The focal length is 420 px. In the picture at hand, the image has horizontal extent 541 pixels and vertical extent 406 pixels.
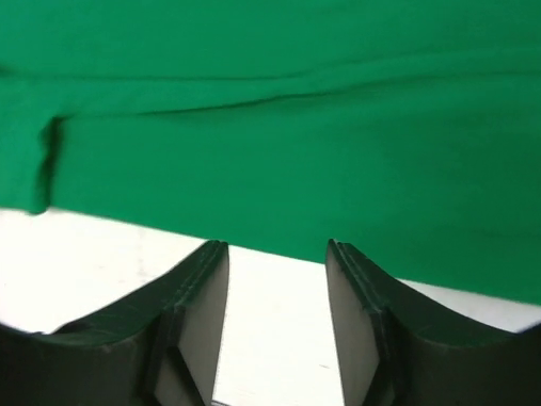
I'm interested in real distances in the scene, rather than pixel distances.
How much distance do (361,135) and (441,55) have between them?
0.058 m

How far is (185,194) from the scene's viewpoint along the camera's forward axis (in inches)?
11.23

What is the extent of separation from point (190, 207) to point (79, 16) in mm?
152

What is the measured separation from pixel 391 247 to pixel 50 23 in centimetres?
27.7

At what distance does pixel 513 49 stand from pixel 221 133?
16.7 cm

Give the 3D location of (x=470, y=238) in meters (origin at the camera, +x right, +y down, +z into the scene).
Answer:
(0.110, 0.019, 0.228)

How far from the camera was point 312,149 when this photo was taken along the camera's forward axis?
0.248m

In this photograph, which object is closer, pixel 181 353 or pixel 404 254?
pixel 181 353

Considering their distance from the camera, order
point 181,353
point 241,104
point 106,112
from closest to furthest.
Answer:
1. point 181,353
2. point 241,104
3. point 106,112

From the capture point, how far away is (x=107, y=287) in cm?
33.1

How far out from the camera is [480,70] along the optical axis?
208mm

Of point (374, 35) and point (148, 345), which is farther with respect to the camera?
point (374, 35)

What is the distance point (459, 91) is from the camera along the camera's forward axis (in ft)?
0.700

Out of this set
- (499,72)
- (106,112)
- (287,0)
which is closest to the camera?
(499,72)

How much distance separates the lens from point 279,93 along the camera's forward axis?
24.6 centimetres

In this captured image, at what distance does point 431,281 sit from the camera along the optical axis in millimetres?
241

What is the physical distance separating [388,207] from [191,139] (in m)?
0.132

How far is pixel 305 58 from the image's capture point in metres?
0.238

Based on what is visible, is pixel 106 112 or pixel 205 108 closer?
pixel 205 108

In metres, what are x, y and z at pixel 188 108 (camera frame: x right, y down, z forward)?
(-0.053, -0.061, 0.269)

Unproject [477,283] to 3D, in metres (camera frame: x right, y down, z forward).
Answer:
(0.115, 0.045, 0.232)

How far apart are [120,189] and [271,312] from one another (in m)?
0.139

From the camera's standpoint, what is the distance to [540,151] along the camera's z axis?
20.7 centimetres
